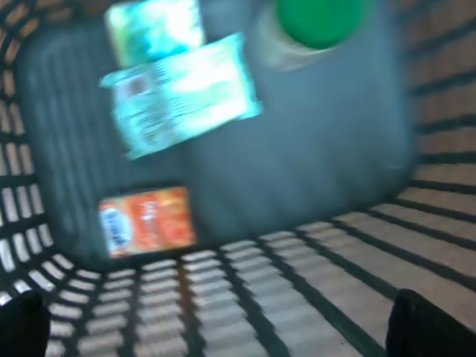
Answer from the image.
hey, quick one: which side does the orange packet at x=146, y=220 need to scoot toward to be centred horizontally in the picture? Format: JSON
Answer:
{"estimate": "right"}
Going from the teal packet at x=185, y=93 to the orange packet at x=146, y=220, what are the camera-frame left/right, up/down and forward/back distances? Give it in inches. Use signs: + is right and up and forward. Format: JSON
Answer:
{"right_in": -1.4, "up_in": -4.4, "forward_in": -0.1}
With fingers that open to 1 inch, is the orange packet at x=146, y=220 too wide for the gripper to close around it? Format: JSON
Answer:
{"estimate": true}
